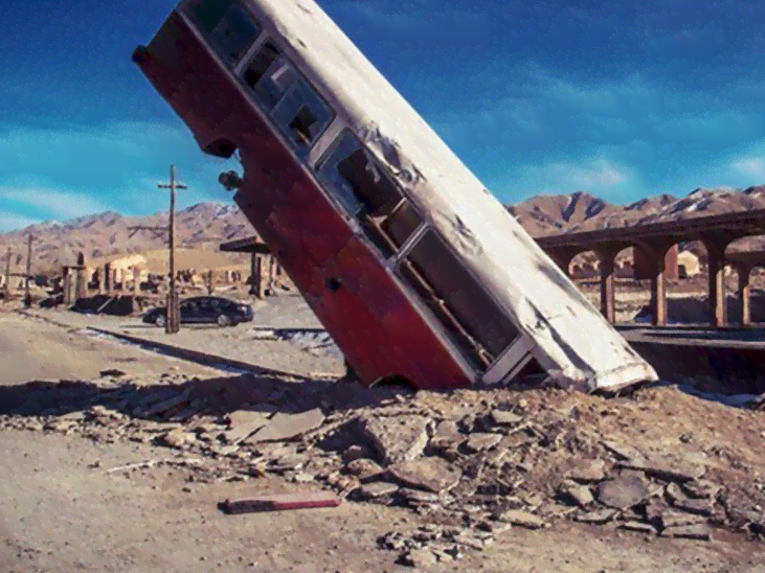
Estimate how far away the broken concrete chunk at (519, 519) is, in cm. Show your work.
Edges: (500, 514), (545, 525)
True size ~ 38.0 cm
Size in the image = sqrt((545 - 500)**2 + (525 - 514)**2) = 46 px
Focal length ~ 800 px
Distance from the camera = focal length * true size / size in the image = 800 * 38.0 / 46 = 660.9 cm
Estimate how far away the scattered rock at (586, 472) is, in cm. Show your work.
Edges: (566, 473), (605, 472)
True size ~ 37.4 cm
Size in the image = sqrt((605 - 566)**2 + (473 - 472)**2) = 39 px
Distance from the camera = focal length * true size / size in the image = 800 * 37.4 / 39 = 767.2 cm
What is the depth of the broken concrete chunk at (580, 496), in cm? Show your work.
Edges: (567, 482), (592, 503)
True size ~ 28.6 cm
Size in the image = sqrt((592 - 567)**2 + (503 - 482)**2) = 33 px
Distance from the camera = focal length * true size / size in the image = 800 * 28.6 / 33 = 693.3 cm
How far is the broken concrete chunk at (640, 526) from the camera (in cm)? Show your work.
Edges: (617, 523), (657, 530)
True size ~ 33.3 cm
Size in the image = sqrt((657 - 617)**2 + (530 - 523)**2) = 41 px
Distance from the camera = focal length * true size / size in the image = 800 * 33.3 / 41 = 649.8 cm
